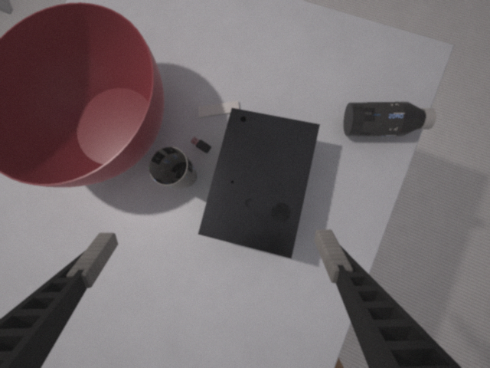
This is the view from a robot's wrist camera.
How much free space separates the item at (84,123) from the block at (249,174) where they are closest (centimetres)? 9
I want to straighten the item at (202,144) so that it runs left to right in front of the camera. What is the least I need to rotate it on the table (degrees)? 34
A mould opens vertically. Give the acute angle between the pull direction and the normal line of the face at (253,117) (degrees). 0
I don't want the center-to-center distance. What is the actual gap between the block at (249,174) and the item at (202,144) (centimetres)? 3
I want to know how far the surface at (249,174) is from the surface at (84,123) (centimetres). 32
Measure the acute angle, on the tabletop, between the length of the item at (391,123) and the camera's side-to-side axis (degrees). 2
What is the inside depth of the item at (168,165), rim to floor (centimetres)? 7
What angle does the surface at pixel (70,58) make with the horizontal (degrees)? 64
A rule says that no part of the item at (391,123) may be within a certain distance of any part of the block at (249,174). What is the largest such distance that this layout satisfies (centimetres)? 5
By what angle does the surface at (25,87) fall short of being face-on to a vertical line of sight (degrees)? 69
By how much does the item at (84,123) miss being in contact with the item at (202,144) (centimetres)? 5
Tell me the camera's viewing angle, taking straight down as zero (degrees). 11
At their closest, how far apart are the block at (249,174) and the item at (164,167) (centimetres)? 3
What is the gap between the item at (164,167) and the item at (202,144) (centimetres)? 3
